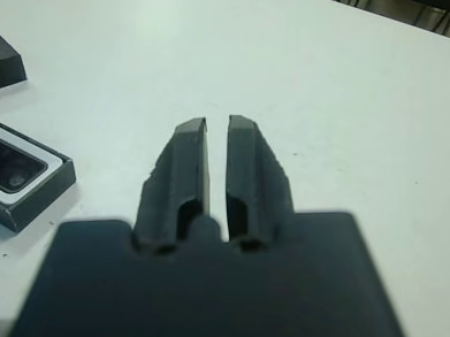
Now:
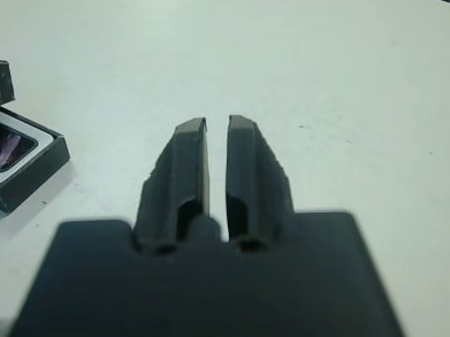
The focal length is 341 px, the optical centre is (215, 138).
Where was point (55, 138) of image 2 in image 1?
[65, 162]
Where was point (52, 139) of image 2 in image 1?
[61, 163]
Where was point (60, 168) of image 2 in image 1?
[67, 189]
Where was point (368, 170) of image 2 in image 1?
[358, 197]
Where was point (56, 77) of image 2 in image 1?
[63, 99]
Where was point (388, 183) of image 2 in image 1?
[376, 210]
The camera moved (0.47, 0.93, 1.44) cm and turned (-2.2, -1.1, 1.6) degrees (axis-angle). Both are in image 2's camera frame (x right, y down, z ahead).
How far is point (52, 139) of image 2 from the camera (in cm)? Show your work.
Same point in image 1: (61, 163)
Lens distortion: small
Corrected for the turn = (61, 163) rotated by (2.2, 1.1, -1.6) degrees = (70, 154)
Disparity in x = 70 − 52 = 18 px
Pixels from centre = 70 − 215 = -145 px
Depth = (focal length × move right − pixels from centre × move ahead) / disparity = (341 × 0.47 − (-145) × 1.44) / 18 = (160.27 − (-208.8)) / 18 = 369.07 / 18 = 20.5 cm
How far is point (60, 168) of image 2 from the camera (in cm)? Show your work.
Same point in image 1: (67, 189)
Lens distortion: small
Corrected for the turn = (67, 189) rotated by (2.2, 1.1, -1.6) degrees = (77, 179)
Disparity in x = 77 − 60 = 17 px
Pixels from centre = 77 − 215 = -138 px
Depth = (focal length × move right − pixels from centre × move ahead) / disparity = (341 × 0.47 − (-138) × 1.44) / 17 = (160.27 − (-198.72)) / 17 = 358.99 / 17 = 21.1 cm
